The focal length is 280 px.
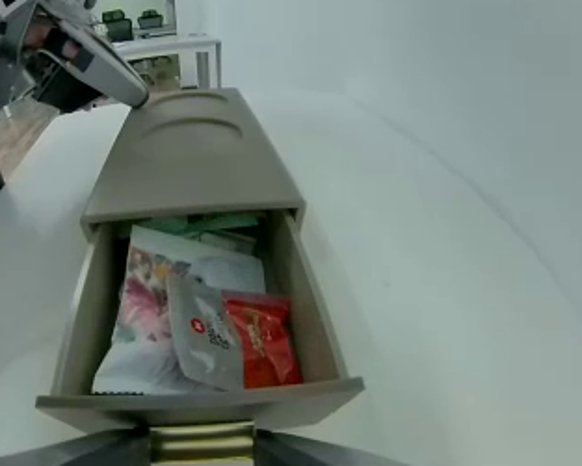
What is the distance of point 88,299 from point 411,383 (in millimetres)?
189

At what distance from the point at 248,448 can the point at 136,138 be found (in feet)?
0.729

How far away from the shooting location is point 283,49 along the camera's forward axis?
889 mm

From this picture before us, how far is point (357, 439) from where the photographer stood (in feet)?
0.420

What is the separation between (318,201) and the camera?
0.944 ft

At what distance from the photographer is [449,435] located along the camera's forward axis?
0.137 metres

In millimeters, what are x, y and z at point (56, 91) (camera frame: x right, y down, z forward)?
(-224, -161, 219)

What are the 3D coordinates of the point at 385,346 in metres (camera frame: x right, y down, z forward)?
(0.064, 0.070, 0.175)

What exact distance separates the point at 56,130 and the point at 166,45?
168.4 cm

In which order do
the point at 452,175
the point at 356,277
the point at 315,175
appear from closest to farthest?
the point at 356,277 → the point at 315,175 → the point at 452,175

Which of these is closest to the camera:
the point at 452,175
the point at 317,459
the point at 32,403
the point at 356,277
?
the point at 317,459

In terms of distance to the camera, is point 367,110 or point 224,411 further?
point 367,110

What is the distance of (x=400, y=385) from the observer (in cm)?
15.6

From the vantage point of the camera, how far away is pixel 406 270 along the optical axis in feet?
0.767

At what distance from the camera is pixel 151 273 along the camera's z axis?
0.123 m

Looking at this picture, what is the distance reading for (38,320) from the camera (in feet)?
0.456

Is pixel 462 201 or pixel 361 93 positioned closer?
pixel 462 201

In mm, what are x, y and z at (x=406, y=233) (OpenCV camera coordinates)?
(109, -2, 273)

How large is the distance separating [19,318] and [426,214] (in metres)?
0.387

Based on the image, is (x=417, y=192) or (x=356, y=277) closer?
(x=356, y=277)

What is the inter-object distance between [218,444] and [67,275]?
0.179 metres

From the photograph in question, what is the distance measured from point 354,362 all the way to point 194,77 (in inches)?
143.25

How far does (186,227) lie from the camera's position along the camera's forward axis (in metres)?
0.152
